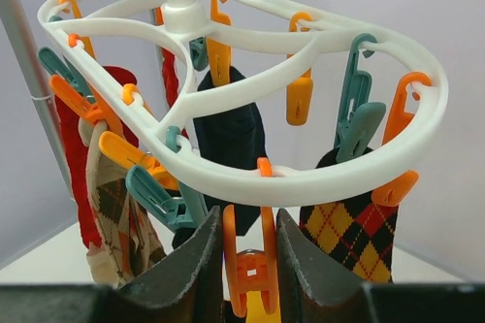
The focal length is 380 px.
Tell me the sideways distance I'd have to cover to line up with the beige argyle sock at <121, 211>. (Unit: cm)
left 8.7 centimeters

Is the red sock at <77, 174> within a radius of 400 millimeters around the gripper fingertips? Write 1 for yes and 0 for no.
1

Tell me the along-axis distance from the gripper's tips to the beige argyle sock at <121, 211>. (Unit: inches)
2.4 inches

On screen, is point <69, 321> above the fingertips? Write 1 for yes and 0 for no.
0

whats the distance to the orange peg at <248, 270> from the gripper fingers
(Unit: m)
0.022 meters

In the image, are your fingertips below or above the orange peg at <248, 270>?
above

